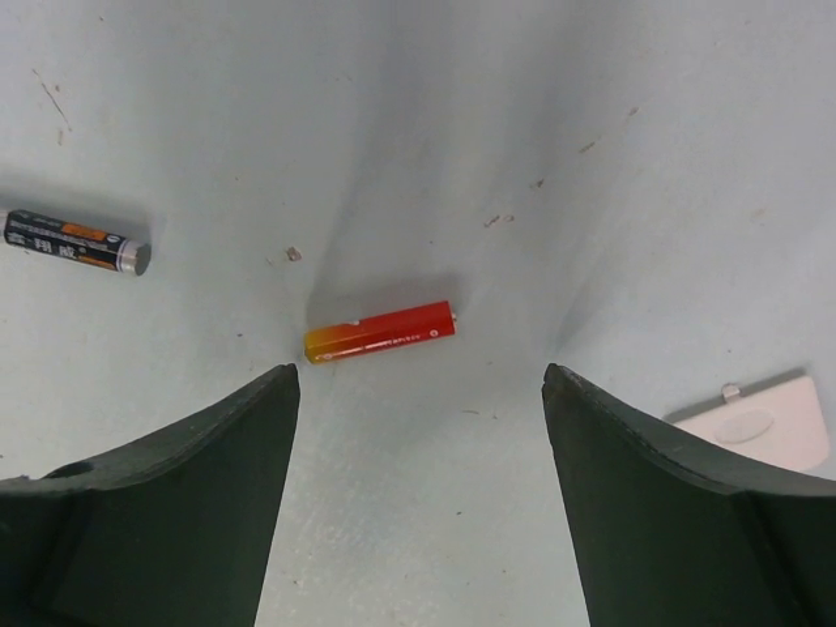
estimated depth of the red battery: 0.14 m
lateral correction for the red battery: left
